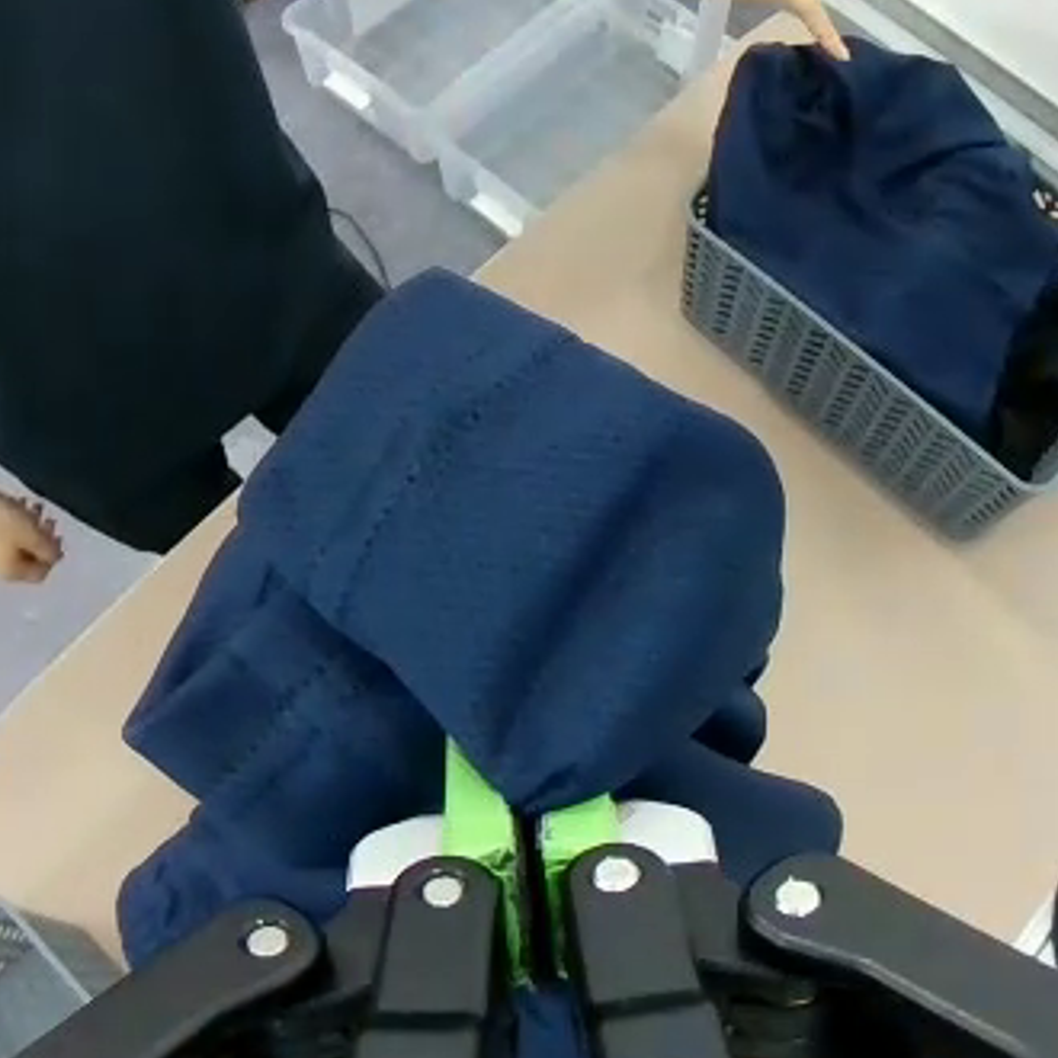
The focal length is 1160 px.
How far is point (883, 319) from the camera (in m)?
0.712
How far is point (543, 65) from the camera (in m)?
2.024
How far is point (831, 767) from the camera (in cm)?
71.0
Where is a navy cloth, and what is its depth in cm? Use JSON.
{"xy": [867, 184], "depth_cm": 77.7}
